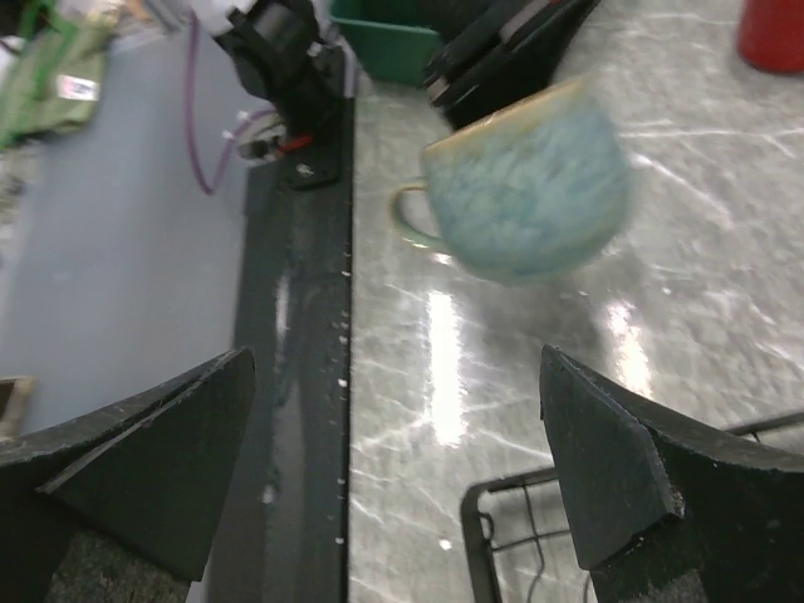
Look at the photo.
Judging by the photo, is the mug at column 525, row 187 more to the left or more to the right than the red cup? left
Taking the red cup as the starting point, is the mug up or down in the frame? down
If the robot picked up the red cup and carried it to the mug, would that object end up farther from the camera or closer to it than where it started? closer
